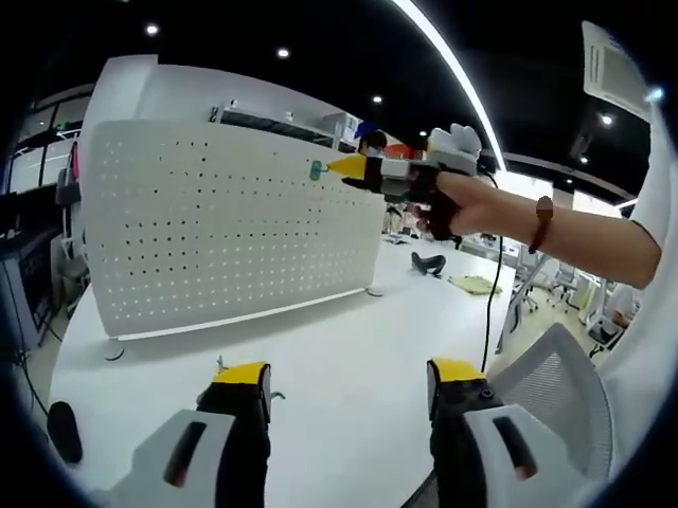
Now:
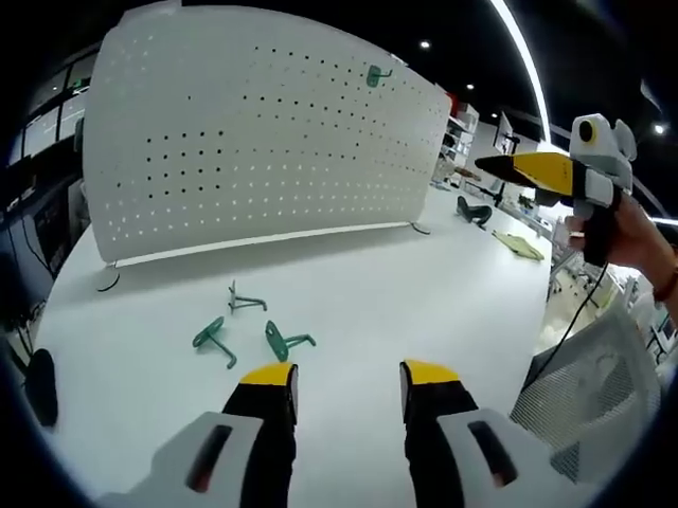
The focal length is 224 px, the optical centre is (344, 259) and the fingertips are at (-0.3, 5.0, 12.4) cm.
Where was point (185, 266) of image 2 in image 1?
[178, 342]
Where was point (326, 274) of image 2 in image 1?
[293, 345]
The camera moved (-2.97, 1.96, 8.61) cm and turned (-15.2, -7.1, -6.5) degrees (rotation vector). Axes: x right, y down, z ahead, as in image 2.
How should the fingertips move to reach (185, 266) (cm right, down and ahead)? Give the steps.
Same point in image 1: (178, 342)
Lens distortion: too large to triangulate
Depth ≈ 26.3 cm
Right of the camera ≈ -22.7 cm
Down from the camera ≈ 1.0 cm
From the fingertips = (right, down, depth) - fingertips = (-22.7, 1.0, 26.3) - (-0.3, 5.0, 12.4) = (-22.4, -4.0, 13.9) cm
Between the fingers? no
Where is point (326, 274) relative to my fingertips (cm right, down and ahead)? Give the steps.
Same point in image 1: (293, 345)
Lens distortion: small
With the camera's turn undone = (293, 345) rotated by (15.2, 7.1, 6.5) degrees = (318, 277)
Disparity in x = 318 - 326 = -8 px, too small to triangulate
Depth ≈ 32.3 cm
Right of the camera = (x - centre x) * depth / focal length = (326 - 344) * 32.3 / 224 = -2.6 cm
Down from the camera = (y - centre y) * depth / focal length = (274 - 259) * 32.3 / 224 = 2.2 cm
From the fingertips = (right, down, depth) - fingertips = (-2.6, 2.2, 32.3) - (-0.3, 5.0, 12.4) = (-2.3, -2.8, 19.9) cm
Between the fingers? no
